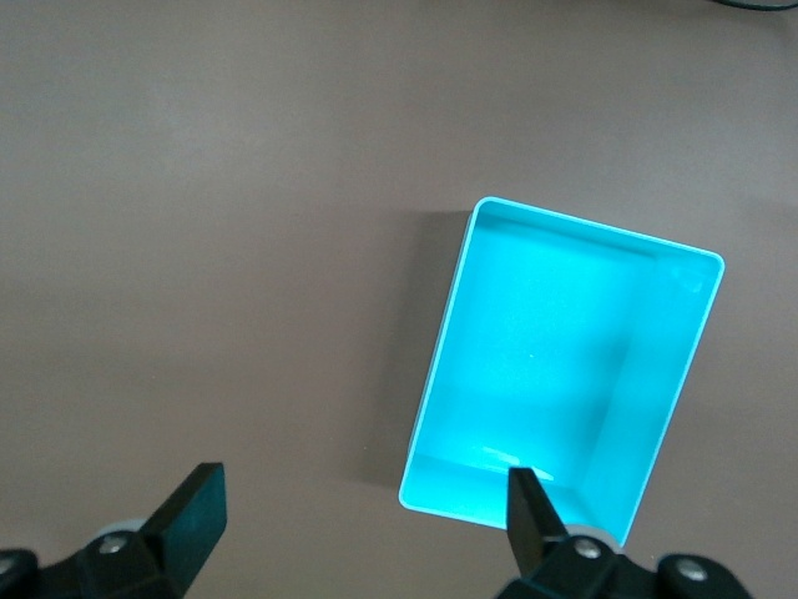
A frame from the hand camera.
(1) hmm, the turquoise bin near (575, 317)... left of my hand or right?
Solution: right
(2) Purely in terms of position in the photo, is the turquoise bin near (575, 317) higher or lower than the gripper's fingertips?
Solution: higher
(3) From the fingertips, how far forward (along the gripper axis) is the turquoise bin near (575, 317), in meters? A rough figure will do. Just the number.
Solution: 0.39
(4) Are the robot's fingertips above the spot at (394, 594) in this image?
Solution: yes
